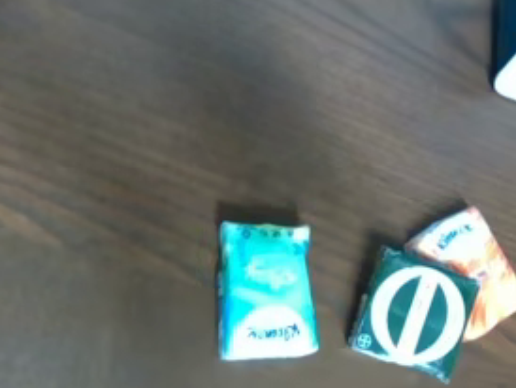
* **the teal packet at x=268, y=313 major axis length (cm):** 7.2
* **distance the snack bag at x=456, y=243 to the teal packet at x=268, y=313 (cm):** 13.5
* **the round logo at x=435, y=285 width across (cm):** 5.5
* **breadth of the teal packet at x=268, y=313 (cm):** 4.8
* **farthest of the teal packet at x=268, y=313 and the snack bag at x=456, y=243:** snack bag
